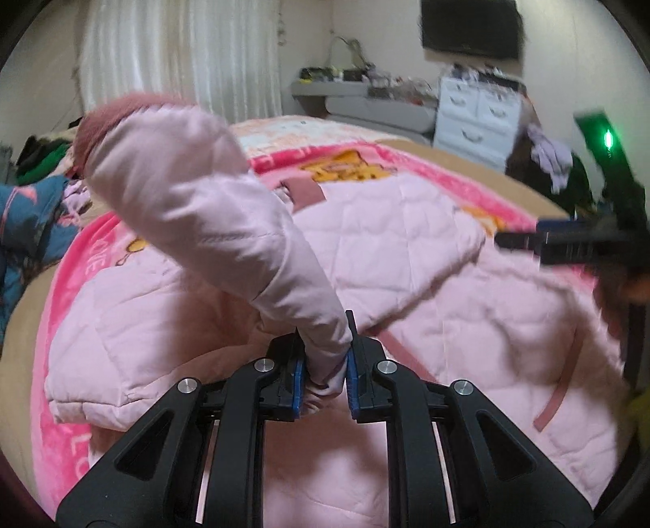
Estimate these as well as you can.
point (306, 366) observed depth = 8.4 centimeters.
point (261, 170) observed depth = 54.3 centimeters.
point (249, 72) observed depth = 198.4 centimeters.
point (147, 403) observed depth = 11.2 centimeters.
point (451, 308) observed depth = 21.4 centimeters.
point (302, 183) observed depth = 40.2 centimeters.
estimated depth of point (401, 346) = 18.8 centimeters.
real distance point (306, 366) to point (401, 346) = 12.9 centimeters.
